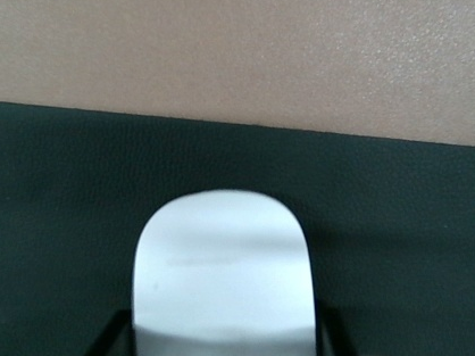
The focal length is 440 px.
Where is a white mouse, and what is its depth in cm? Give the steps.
Location: (224, 292)
Edge pixels: (133, 313), (314, 307)
Span in pixels = sqrt((314 - 133)**2 + (313 - 307)**2) = 181 px
Actual span ~ 5.8 cm
Distance = focal length * actual span / span in pixels = 440 * 5.8 / 181 = 14.1 cm
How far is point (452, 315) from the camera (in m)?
0.157
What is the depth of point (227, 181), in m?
0.151
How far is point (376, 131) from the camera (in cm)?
14.7
